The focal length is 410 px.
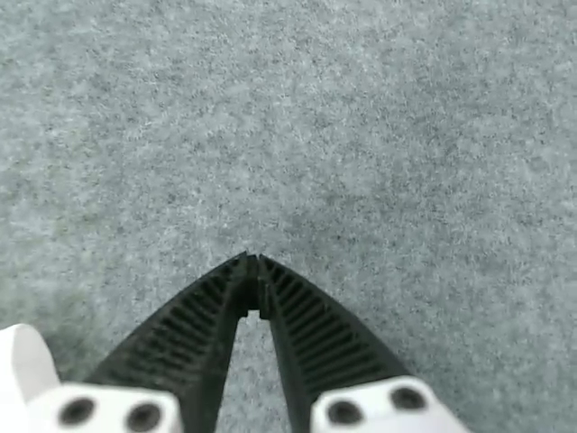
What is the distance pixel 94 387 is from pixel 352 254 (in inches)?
4.84

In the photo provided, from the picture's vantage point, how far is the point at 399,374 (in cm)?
8.4

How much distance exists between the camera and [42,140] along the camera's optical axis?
175mm

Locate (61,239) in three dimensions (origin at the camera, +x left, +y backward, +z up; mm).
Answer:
(91, -168, -12)

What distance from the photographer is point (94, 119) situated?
17.9cm

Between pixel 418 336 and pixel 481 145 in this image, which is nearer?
pixel 418 336

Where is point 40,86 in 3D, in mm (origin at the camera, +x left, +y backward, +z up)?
(106, -180, 55)

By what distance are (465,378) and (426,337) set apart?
0.075ft

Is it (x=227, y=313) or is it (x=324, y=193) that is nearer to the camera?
(x=227, y=313)

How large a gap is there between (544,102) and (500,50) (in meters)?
0.034

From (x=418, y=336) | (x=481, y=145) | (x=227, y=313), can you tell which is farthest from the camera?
(x=481, y=145)

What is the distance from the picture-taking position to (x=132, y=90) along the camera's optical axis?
184 mm

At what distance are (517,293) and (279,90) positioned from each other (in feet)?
0.467

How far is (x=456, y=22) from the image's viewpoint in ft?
0.689

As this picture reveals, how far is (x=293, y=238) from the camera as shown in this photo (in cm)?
17.9

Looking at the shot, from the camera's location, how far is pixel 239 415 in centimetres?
16.2

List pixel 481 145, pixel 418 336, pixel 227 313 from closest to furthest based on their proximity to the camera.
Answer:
pixel 227 313
pixel 418 336
pixel 481 145

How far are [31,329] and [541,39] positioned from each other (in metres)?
0.273

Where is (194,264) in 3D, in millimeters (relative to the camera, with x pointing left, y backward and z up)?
(37, -172, -22)

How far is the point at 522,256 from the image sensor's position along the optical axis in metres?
0.189

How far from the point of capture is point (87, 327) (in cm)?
16.2

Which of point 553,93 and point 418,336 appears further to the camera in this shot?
point 553,93

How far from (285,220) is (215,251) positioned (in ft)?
0.109
